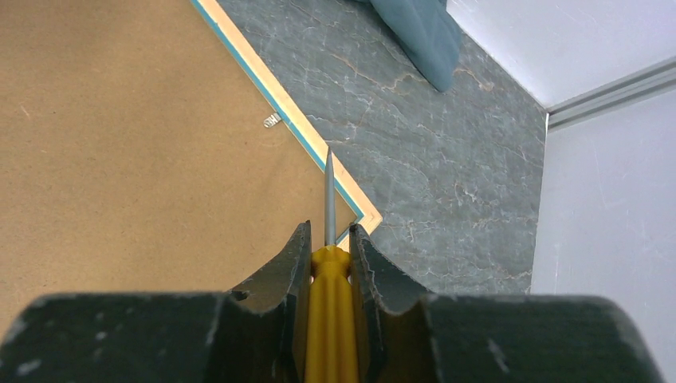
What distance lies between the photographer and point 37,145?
8.17 inches

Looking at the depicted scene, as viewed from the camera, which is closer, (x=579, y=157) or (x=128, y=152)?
(x=128, y=152)

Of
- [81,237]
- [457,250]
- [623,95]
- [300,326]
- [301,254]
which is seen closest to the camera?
[300,326]

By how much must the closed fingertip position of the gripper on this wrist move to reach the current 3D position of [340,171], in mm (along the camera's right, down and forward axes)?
(6, -36, 167)

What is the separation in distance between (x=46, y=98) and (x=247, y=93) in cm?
13.0

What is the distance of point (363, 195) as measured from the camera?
32.2 centimetres

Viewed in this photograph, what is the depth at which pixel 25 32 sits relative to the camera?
0.702 ft

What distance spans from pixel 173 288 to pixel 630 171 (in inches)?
21.10

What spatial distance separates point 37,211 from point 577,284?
0.532m

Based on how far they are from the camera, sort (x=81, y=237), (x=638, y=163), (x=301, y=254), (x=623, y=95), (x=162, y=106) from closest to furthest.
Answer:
1. (x=301, y=254)
2. (x=81, y=237)
3. (x=162, y=106)
4. (x=638, y=163)
5. (x=623, y=95)

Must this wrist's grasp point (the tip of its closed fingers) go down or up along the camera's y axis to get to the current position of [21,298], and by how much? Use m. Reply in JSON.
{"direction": "down", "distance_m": 0.043}

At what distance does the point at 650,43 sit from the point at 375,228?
436 millimetres

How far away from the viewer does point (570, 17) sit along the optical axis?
0.438 meters

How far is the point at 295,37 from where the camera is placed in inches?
12.95

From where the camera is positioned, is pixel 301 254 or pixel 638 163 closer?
pixel 301 254

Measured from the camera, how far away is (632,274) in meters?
0.379

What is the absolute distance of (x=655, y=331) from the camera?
0.340m

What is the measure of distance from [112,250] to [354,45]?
292mm

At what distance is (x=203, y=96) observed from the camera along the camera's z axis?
0.863 ft

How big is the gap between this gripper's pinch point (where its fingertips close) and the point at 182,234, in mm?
138

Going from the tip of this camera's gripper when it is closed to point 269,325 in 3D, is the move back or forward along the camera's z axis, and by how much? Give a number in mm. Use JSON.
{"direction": "back", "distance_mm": 104}

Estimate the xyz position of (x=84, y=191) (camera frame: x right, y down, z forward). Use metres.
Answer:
(-0.161, -0.001, 0.218)

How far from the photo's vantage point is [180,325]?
0.105 feet

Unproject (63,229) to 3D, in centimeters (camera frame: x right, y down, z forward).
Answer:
(-16.7, 2.3, 20.9)

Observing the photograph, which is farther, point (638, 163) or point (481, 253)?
point (638, 163)

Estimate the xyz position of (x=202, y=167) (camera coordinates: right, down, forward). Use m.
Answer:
(-0.098, -0.018, 0.252)

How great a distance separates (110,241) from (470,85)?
1.422 feet
